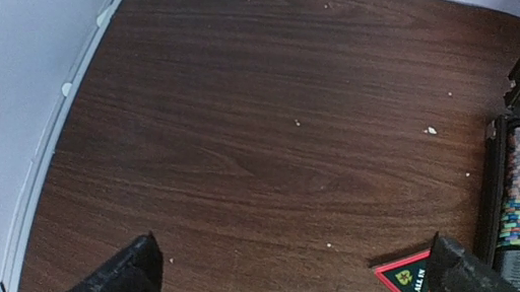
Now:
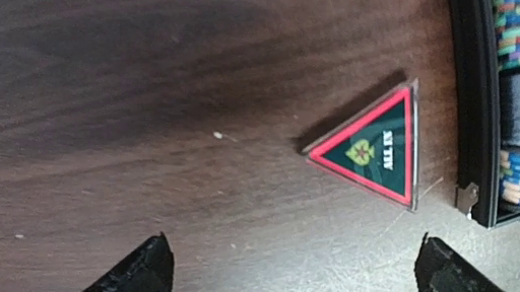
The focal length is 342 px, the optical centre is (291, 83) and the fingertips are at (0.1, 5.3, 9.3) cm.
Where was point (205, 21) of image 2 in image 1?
[341, 183]
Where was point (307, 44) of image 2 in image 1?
[391, 210]
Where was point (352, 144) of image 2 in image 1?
[400, 271]
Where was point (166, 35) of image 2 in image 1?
[317, 184]
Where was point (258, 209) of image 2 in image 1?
out of view
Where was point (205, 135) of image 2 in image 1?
[321, 243]
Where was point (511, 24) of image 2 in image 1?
[510, 220]
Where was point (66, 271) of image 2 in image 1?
out of view
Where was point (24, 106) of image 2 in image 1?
[215, 190]
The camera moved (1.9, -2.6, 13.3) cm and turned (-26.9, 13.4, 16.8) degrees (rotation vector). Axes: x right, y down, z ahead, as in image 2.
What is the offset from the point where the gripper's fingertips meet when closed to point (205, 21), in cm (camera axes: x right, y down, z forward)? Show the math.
Same point in image 1: (341, 183)
Lens distortion: too large to triangulate
Estimated depth ≈ 15.7 cm
Right of the camera = (x - centre x) · depth / focal length = (205 - 291) · 15.7 / 342 = -3.9 cm
Down from the camera = (y - centre y) · depth / focal length = (21 - 83) · 15.7 / 342 = -2.8 cm
From the fingertips = (right, down, depth) - fingertips = (-3.9, -2.8, 15.7) - (0.1, 5.3, 9.3) = (-4.0, -8.1, 6.4) cm
Would the fingertips close on that exact spot? no
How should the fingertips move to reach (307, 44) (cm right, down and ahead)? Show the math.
Same point in image 1: (391, 210)
Lens distortion: too large to triangulate
Estimated depth ≈ 16.5 cm
Right of the camera = (x - centre x) · depth / focal length = (307 - 291) · 16.5 / 342 = 0.8 cm
Down from the camera = (y - centre y) · depth / focal length = (44 - 83) · 16.5 / 342 = -1.9 cm
From the fingertips = (right, down, depth) - fingertips = (0.8, -1.9, 16.5) - (0.1, 5.3, 9.3) = (0.7, -7.2, 7.2) cm
Would the fingertips close on that exact spot? no
